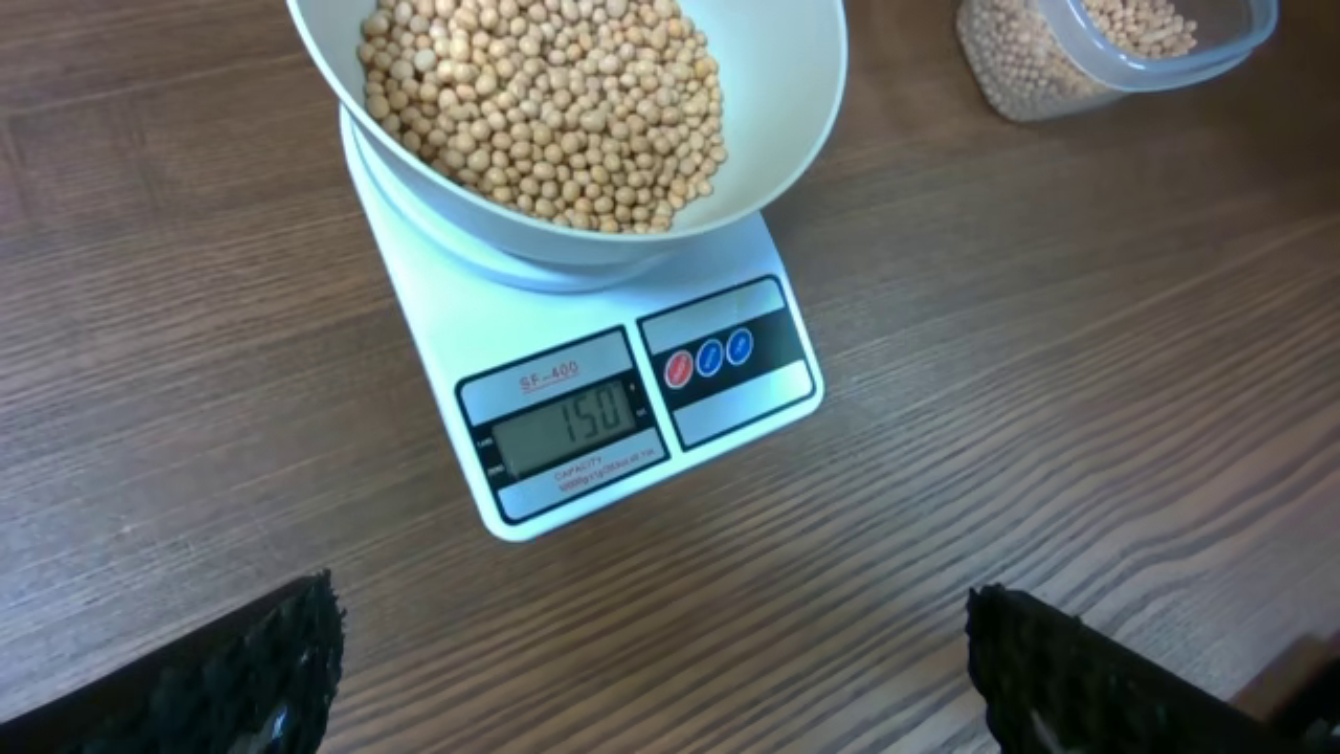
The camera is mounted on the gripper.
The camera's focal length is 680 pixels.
If you measured straight from the display at (x=574, y=422) to the white kitchen scale at (x=616, y=369) with a ruler, what would you get? A rough figure will do. Answer in a sentence.
=> The Euclidean distance from the display at (x=574, y=422) to the white kitchen scale at (x=616, y=369) measures 1 inch.
Give me the longest visible dimension of the display at (x=574, y=422). A rough figure will do. Answer in a sentence.
=> Measured end to end, the display at (x=574, y=422) is approximately 2 inches.
Would a 1.3 inches slot accommodate the display at (x=574, y=422) widthwise? Yes or no?
=> yes
